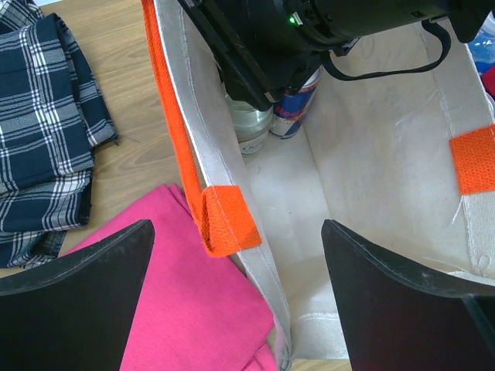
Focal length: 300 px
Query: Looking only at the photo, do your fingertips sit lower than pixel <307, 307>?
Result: No.
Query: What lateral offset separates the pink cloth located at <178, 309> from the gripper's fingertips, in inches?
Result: Left: 3.1 in.
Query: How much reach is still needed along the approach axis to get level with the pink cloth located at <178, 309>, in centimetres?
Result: 3.8 cm.
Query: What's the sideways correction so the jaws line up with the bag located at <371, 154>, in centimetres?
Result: Right: 12.4 cm.
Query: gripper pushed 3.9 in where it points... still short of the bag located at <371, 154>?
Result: Yes.
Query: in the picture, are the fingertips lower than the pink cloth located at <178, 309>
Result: No.
